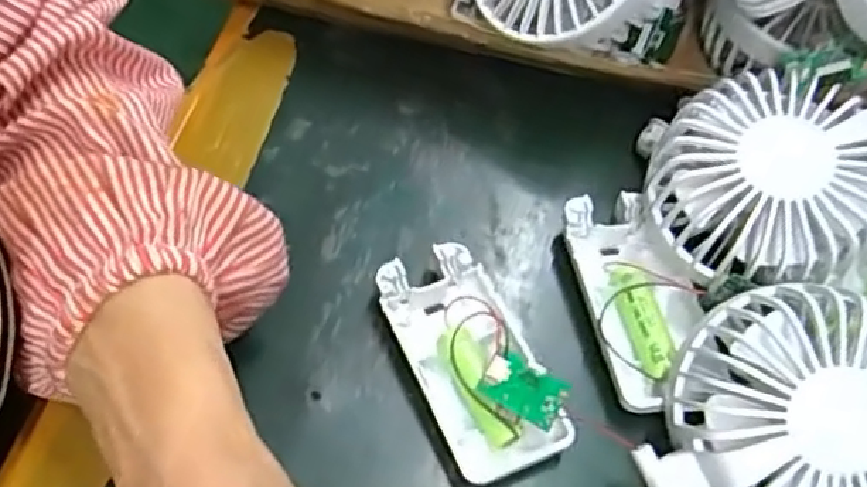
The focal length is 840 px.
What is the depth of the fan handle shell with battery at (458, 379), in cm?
32.1
